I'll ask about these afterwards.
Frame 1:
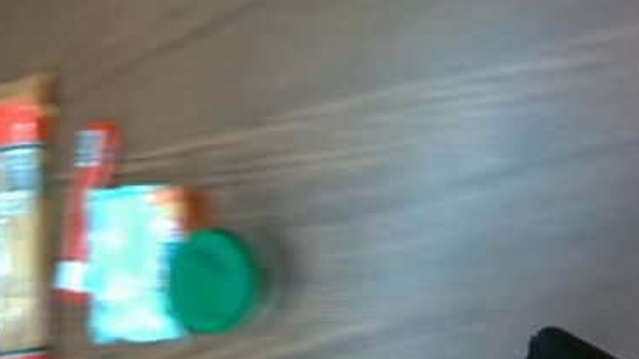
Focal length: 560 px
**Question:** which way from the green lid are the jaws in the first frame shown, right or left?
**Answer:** right

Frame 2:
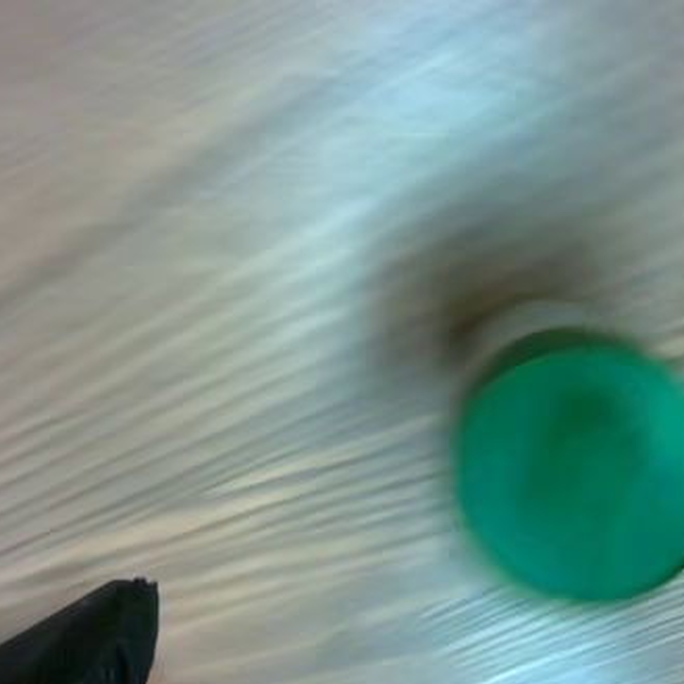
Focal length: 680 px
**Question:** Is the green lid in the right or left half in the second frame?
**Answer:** right

